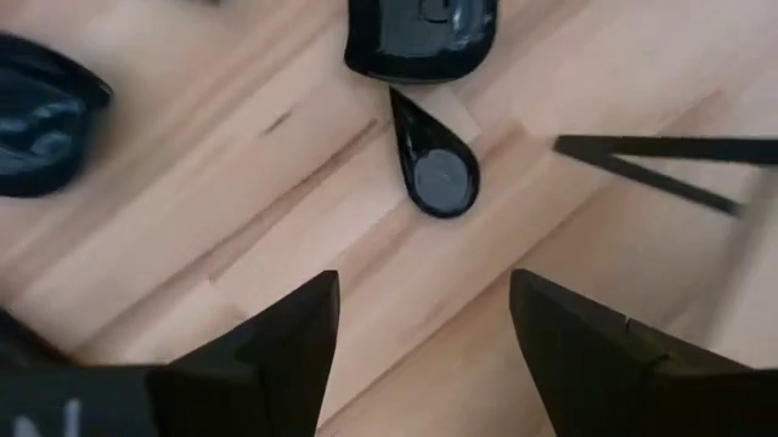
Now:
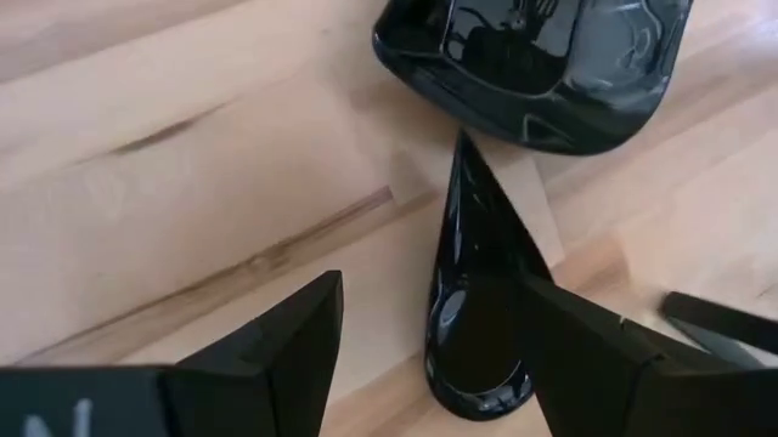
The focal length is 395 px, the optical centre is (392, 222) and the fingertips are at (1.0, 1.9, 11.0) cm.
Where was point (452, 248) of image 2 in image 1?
[406, 142]
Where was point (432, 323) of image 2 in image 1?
[408, 179]
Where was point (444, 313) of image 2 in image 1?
[416, 170]
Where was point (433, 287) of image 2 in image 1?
[401, 163]
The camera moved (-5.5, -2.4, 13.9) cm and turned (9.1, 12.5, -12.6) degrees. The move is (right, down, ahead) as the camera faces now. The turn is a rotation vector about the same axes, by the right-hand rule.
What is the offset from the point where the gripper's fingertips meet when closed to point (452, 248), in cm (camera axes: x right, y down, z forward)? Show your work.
In image 1: (406, 142)
Lens distortion: small
With the camera's turn undone = (406, 142) rotated by (-9.1, -12.5, 12.6) degrees = (330, 200)
Parallax in x = 330 - 452 = -122 px
Pixels from centre = 330 - 392 = -62 px
Depth = (focal length * move right - pixels from centre * move ahead) / parallax = (395 * (-5.5) - (-62) * 13.9) / (-122) = (-2172.5 - (-861.8)) / (-122) = -1310.7 / (-122) = 10.7 cm
Right of the camera = (x - centre x) * depth / focal length = (452 - 392) * 10.7 / 395 = 1.6 cm
Down from the camera = (y - centre y) * depth / focal length = (248 - 222) * 10.7 / 395 = 0.7 cm
From the fingertips = (right, down, depth) - fingertips = (1.6, 0.7, 10.7) - (1.0, 1.9, 11.0) = (0.6, -1.2, -0.3) cm
Would the fingertips close on that exact spot? maybe
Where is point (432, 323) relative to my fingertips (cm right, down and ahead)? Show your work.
In image 1: (408, 179)
Lens distortion: small
With the camera's turn undone = (408, 179) rotated by (-9.1, -12.5, 12.6) degrees = (324, 237)
Parallax in x = 324 - 432 = -108 px
Pixels from centre = 324 - 392 = -68 px
Depth = (focal length * move right - pixels from centre * move ahead) / parallax = (395 * (-5.5) - (-68) * 13.9) / (-108) = (-2172.5 - (-945.2)) / (-108) = -1227.3 / (-108) = 11.4 cm
Right of the camera = (x - centre x) * depth / focal length = (432 - 392) * 11.4 / 395 = 1.2 cm
Down from the camera = (y - centre y) * depth / focal length = (323 - 222) * 11.4 / 395 = 2.9 cm
From the fingertips = (right, down, depth) - fingertips = (1.2, 2.9, 11.4) - (1.0, 1.9, 11.0) = (0.2, 1.0, 0.4) cm
Would the fingertips close on that exact spot? maybe
